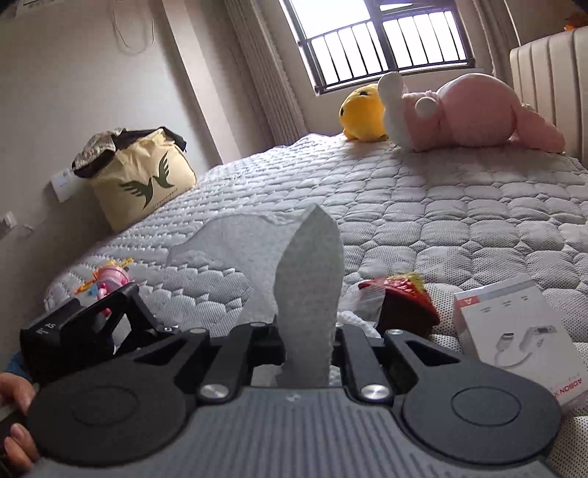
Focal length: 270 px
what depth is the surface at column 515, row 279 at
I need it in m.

0.179 m.

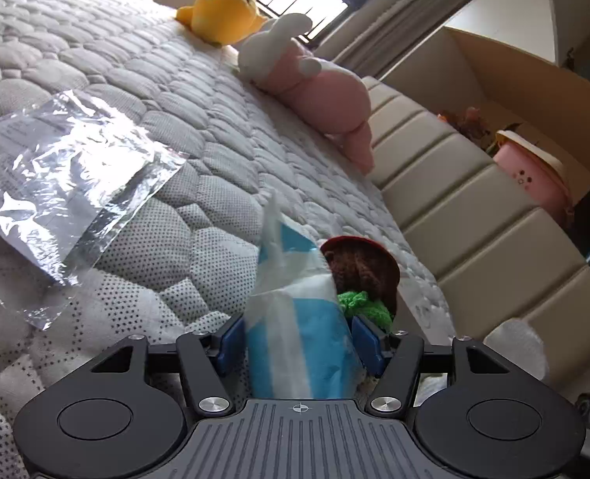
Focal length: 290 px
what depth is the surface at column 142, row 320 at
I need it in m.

0.112 m.

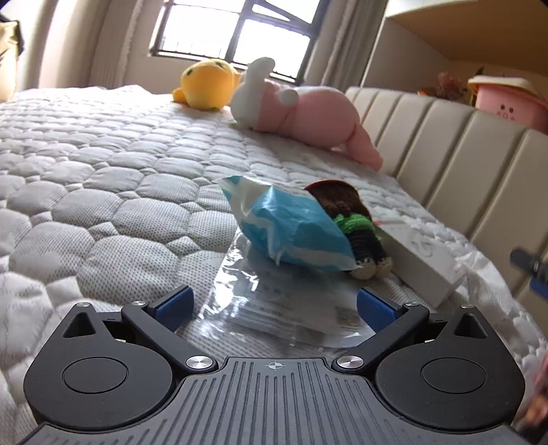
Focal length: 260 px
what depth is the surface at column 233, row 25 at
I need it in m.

1.609 m.

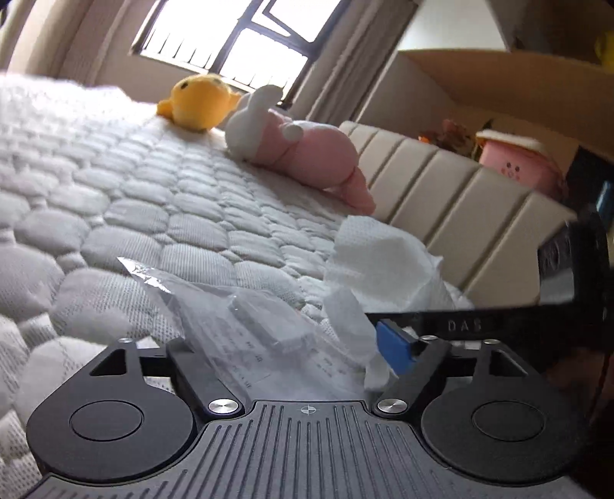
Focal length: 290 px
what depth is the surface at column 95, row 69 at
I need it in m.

1.247 m.

